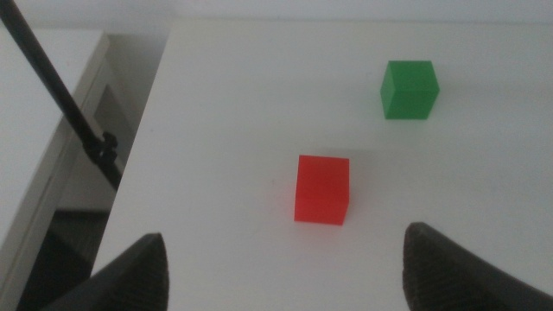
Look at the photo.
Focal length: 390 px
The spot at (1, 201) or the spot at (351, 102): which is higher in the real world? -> the spot at (1, 201)
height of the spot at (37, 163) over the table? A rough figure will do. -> 2 centimetres
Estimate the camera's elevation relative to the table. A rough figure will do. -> 36 centimetres
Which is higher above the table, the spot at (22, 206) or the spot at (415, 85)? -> the spot at (415, 85)
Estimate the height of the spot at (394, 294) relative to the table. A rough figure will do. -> 0 centimetres
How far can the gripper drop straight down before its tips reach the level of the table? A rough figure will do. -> 25 centimetres
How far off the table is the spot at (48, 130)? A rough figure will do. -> 2 centimetres
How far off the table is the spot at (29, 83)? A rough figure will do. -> 2 centimetres
